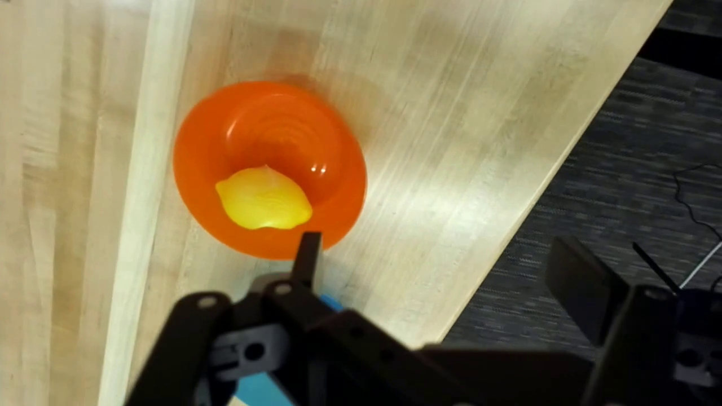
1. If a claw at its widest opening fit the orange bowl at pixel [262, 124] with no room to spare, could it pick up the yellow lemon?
yes
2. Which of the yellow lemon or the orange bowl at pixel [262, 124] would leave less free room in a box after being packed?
the orange bowl
